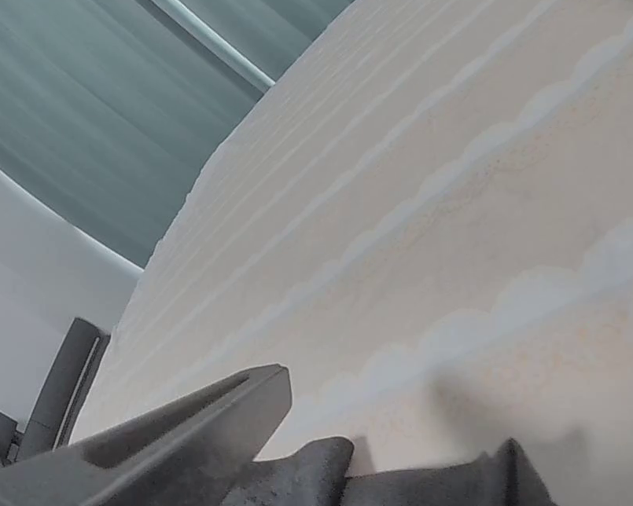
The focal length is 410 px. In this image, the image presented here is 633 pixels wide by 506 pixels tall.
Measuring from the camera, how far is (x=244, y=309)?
0.310 metres

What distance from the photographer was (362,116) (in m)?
0.319

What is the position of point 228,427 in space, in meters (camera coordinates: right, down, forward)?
(-0.019, 0.035, 0.084)

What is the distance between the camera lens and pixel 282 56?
1503mm

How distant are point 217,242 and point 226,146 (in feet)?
2.532

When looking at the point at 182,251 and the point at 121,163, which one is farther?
the point at 121,163

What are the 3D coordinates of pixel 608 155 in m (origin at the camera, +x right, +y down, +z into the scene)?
(0.088, -0.027, 0.100)

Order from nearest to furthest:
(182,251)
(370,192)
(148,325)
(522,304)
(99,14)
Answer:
(522,304), (370,192), (148,325), (182,251), (99,14)

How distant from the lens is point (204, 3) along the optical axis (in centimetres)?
140.2

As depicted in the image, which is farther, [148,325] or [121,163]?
[121,163]

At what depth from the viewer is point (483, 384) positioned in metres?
0.108

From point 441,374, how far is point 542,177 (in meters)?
0.074

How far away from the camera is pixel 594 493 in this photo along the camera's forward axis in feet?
0.227

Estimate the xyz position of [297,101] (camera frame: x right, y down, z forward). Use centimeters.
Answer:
(-3.8, -23.7, 63.9)

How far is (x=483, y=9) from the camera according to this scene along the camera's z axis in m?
0.236

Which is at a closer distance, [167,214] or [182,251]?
[182,251]

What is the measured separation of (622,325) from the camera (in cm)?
7.8

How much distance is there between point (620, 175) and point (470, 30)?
0.192 metres

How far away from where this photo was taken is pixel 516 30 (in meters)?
0.183

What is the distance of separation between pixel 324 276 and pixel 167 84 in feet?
5.740

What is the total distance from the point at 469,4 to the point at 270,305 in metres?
0.266

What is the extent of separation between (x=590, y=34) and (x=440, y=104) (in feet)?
0.319

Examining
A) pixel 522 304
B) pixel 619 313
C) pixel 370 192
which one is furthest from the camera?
pixel 370 192
